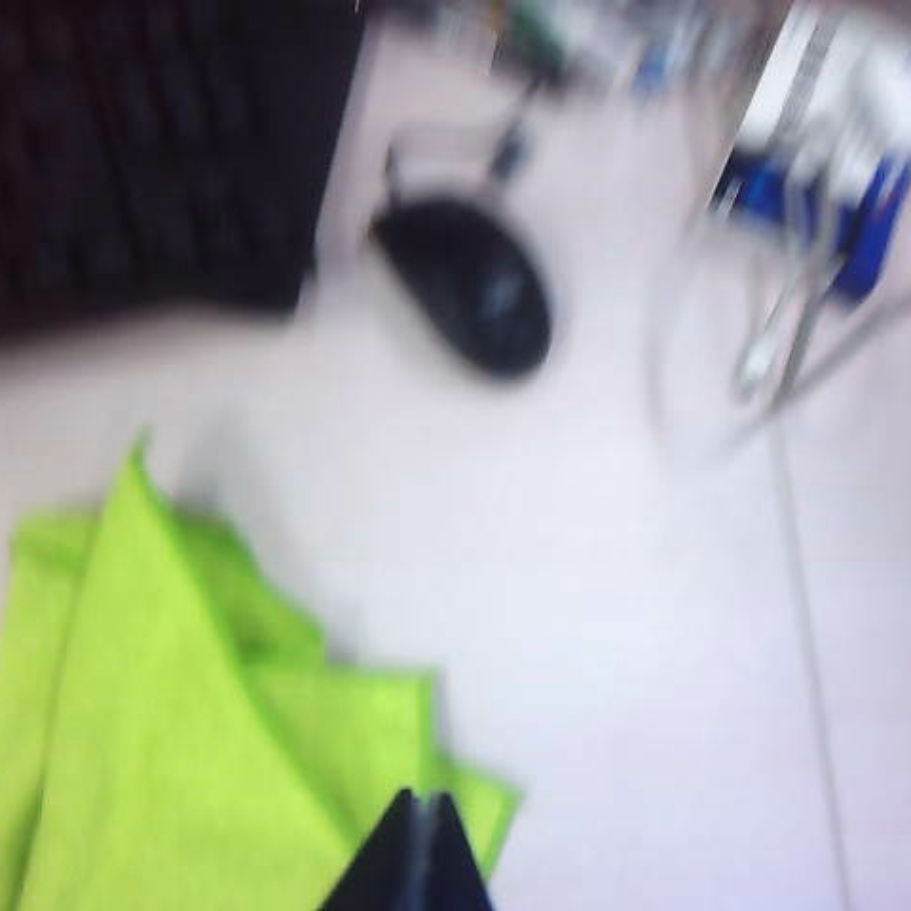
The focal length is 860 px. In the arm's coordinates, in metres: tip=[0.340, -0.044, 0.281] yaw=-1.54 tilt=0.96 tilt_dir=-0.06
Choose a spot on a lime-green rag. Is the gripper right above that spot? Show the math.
Lime-green rag: pixel (177, 754)
Going straight down, the gripper lands at: (381, 847)
Error right in the picture ≈ -0.072 m
Error up in the picture ≈ 0.026 m
Picture right, in the arm's axes = (cos(yaw), sin(yaw)) = (cos(-1.54), sin(-1.54)) = (0.031, -1.000)
Picture up, in the arm's axes = (-sin(yaw), cos(yaw)) = (1.000, 0.031)
Move = error right × picture right + error up × picture up = -0.072 × (0.031, -1.000) + 0.026 × (1.000, 0.031) = (0.024, 0.073) m
Goal = tip + move = (0.340, -0.044) + (0.024, 0.073) = (0.364, 0.029) m
Distance to move = √(0.024² + 0.073²) = 0.077 m
Lined up (within 0.02 m)? 0.077 ≥ 0.02, so no
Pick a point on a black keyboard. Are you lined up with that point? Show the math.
Black keyboard: pixel (93, 156)
Going straight down, the gripper lands at: (381, 847)
Error right in the picture ≈ -0.143 m
Error up in the picture ≈ 0.258 m
Picture right, in the arm's axes = (cos(yaw), sin(yaw)) = (cos(-1.54), sin(-1.54)) = (0.031, -1.000)
Picture up, in the arm's axes = (-sin(yaw), cos(yaw)) = (1.000, 0.031)
Move = error right × picture right + error up × picture up = -0.143 × (0.031, -1.000) + 0.258 × (1.000, 0.031) = (0.254, 0.151) m
Goal = tip + move = (0.340, -0.044) + (0.254, 0.151) = (0.594, 0.107) m
Distance to move = √(0.254² + 0.151²) = 0.295 m
Lined up (within 0.02 m)? 0.295 ≥ 0.02, so no
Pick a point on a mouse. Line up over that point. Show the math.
Mouse: pixel (477, 285)
Going straight down, the gripper lands at: (381, 847)
Error right in the picture ≈ 0.022 m
Error up in the picture ≈ 0.230 m
Picture right, in the arm's axes = (cos(yaw), sin(yaw)) = (cos(-1.54), sin(-1.54)) = (0.031, -1.000)
Picture up, in the arm's axes = (-sin(yaw), cos(yaw)) = (1.000, 0.031)
Move = error right × picture right + error up × picture up = 0.022 × (0.031, -1.000) + 0.230 × (1.000, 0.031) = (0.231, -0.015) m
Goal = tip + move = (0.340, -0.044) + (0.231, -0.015) = (0.571, -0.059) m
Distance to move = √(0.231² + (-0.015)²) = 0.231 m
Lined up to begin with (within 0.02 m)? 0.231 ≥ 0.02, so no
